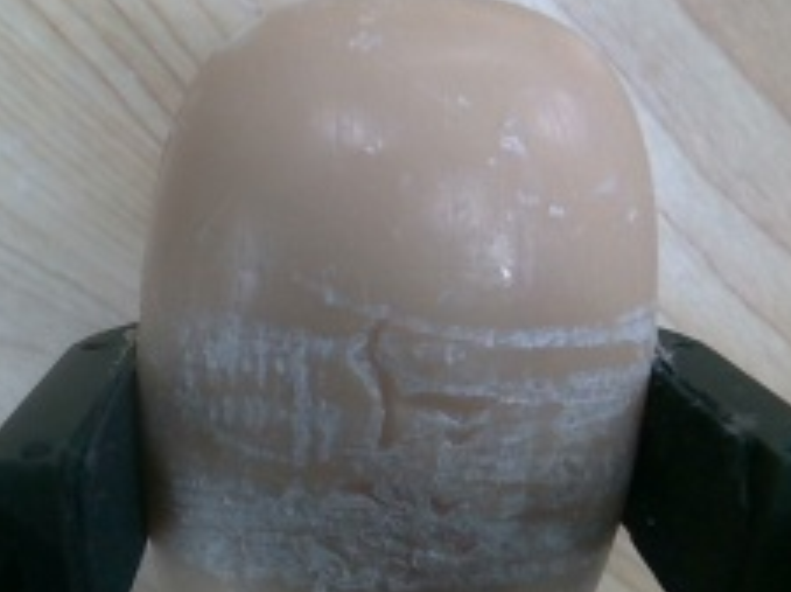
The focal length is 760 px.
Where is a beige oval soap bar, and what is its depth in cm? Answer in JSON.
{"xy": [397, 320], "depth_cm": 6.6}
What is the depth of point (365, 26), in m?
0.066
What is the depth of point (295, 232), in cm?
6.5
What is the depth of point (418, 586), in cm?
7.5
